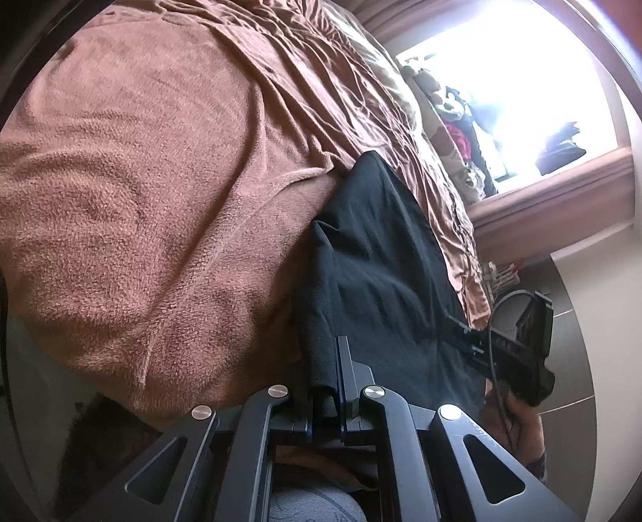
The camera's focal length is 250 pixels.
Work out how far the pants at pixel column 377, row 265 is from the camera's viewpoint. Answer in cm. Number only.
20.0
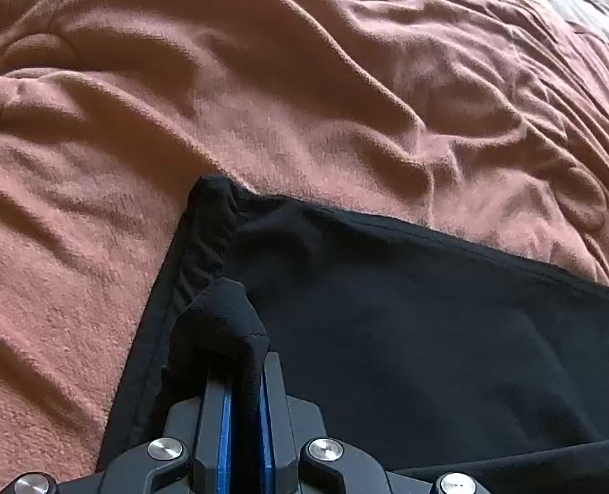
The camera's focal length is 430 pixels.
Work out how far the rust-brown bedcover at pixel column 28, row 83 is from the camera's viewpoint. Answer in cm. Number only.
18.5
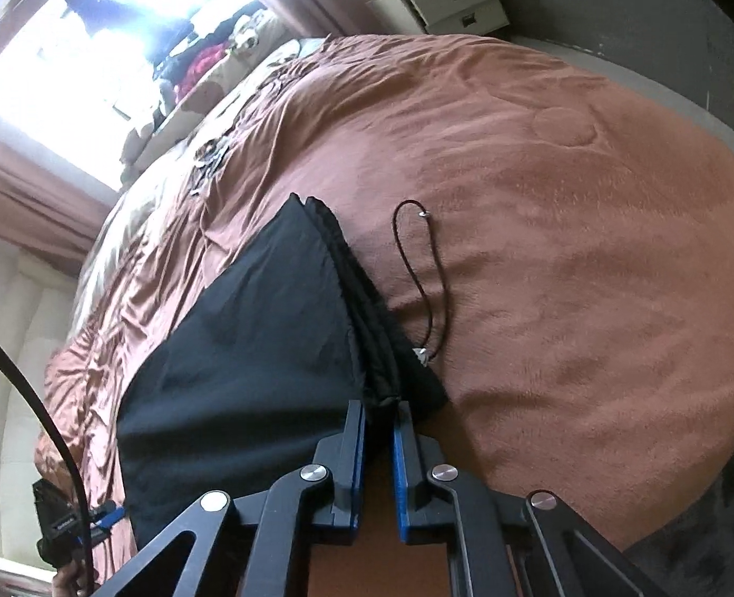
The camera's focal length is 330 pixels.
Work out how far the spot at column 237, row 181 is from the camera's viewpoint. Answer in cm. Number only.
50.8
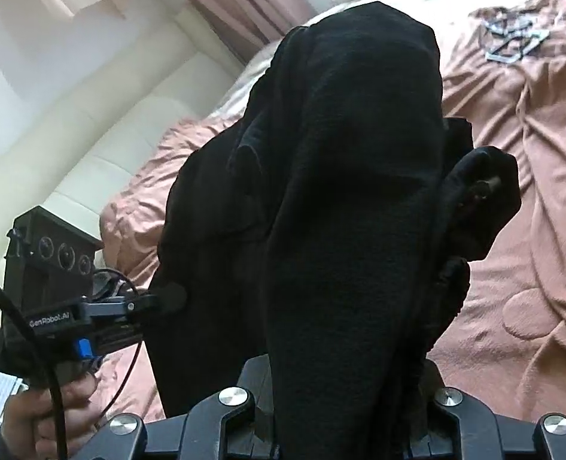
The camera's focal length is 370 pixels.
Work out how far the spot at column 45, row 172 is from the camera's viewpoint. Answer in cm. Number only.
132.7
